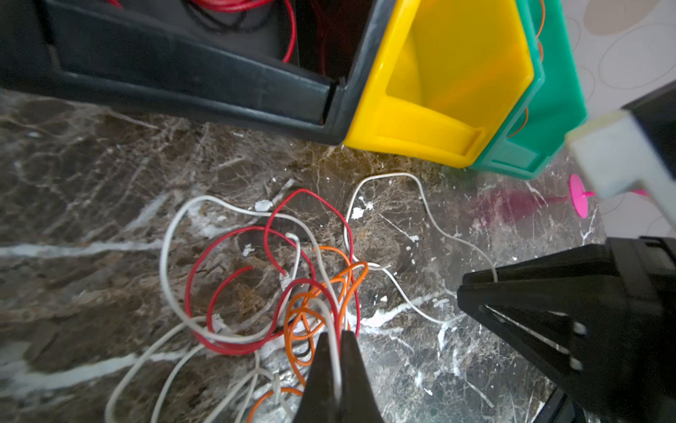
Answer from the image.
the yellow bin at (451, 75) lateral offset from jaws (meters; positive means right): 0.095
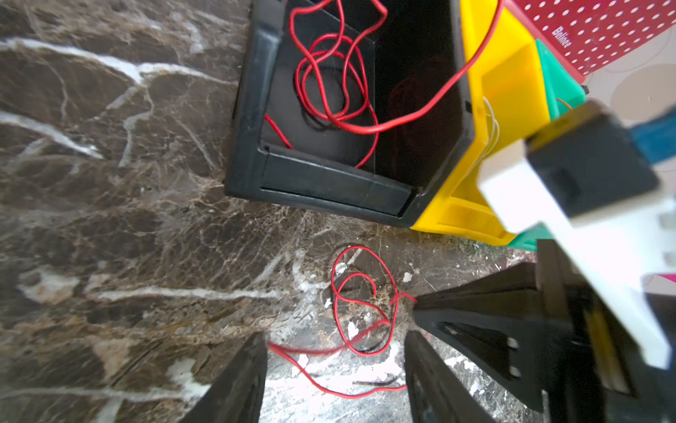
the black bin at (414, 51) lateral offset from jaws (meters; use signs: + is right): 0.057
